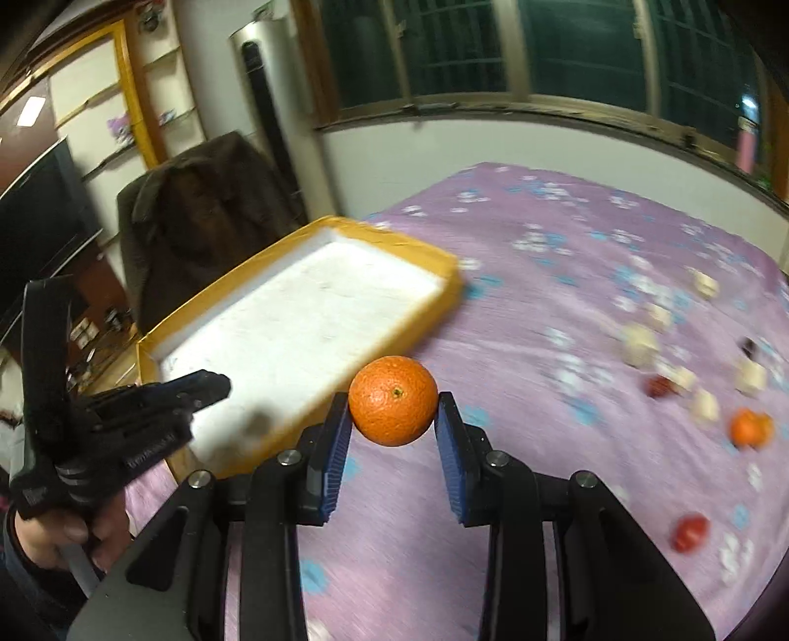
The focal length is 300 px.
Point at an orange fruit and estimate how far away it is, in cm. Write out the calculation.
Location: (393, 395)
Endpoints: (348, 401), (437, 401)
Span in pixels = 437 - 348 = 89 px
Actual span: about 3.3 cm
Distance = focal length * actual span / span in pixels = 300 * 3.3 / 89 = 11.1 cm
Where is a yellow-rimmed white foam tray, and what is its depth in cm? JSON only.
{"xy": [340, 295], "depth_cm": 33.9}
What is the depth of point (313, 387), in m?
0.254
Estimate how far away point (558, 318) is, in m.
0.264
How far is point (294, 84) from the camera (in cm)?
137.1
